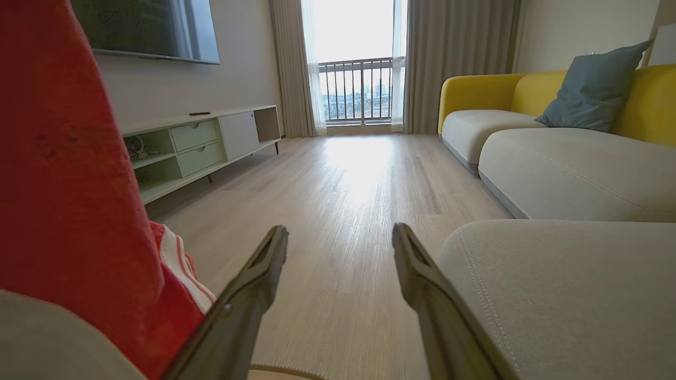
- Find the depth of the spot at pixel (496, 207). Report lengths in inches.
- 49.5 in
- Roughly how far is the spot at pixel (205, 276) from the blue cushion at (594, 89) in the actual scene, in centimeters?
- 188.4 cm
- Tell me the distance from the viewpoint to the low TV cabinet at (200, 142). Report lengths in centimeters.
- 157.2 cm
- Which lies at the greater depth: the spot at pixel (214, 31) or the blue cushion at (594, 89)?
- the spot at pixel (214, 31)
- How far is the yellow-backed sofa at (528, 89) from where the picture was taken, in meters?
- 1.946 m
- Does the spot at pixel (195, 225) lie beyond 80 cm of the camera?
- yes
